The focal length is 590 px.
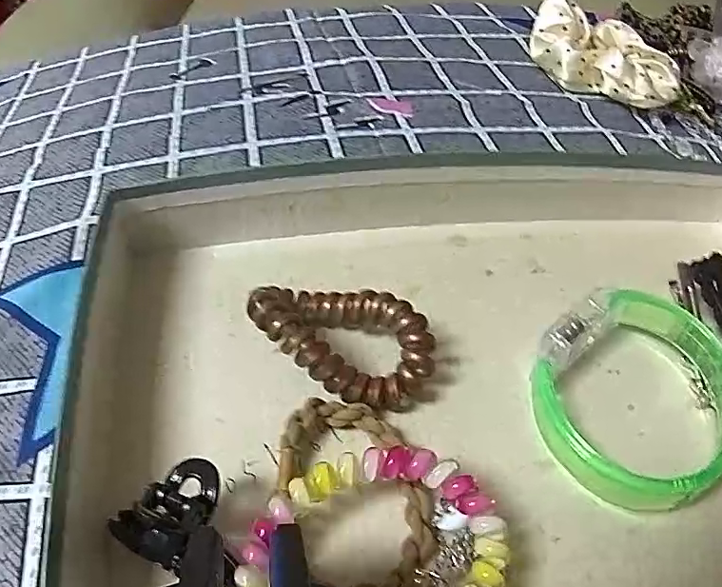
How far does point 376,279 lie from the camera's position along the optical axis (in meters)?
0.216

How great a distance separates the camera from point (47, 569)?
10.8cm

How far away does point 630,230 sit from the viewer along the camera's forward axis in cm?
24.8

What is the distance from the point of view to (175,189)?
208 mm

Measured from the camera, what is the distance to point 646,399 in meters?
0.186

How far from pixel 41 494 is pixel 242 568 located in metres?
0.075

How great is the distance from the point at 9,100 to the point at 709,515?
44.9 centimetres

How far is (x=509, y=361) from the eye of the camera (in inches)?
7.62

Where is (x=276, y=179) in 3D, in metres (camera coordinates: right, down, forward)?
(-0.030, -0.042, 0.213)

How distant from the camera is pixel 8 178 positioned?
27.0 centimetres

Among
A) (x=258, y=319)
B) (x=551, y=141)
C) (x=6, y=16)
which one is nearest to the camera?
(x=258, y=319)

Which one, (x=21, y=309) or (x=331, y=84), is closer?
(x=21, y=309)

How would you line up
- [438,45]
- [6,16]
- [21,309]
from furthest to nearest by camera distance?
[6,16]
[438,45]
[21,309]

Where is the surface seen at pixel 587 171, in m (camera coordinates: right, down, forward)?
(0.096, -0.053, 0.232)

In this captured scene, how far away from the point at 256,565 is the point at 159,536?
0.026 meters

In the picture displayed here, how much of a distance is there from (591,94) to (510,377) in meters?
0.239

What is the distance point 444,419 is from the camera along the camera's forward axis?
17.6 cm

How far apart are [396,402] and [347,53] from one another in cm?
26.2

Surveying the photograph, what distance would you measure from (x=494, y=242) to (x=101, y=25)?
1.966 ft

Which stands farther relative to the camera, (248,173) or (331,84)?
(331,84)

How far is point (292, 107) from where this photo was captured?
1.006ft

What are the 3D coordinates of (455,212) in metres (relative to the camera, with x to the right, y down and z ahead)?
(0.038, -0.033, 0.235)

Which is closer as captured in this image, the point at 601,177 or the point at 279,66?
the point at 601,177
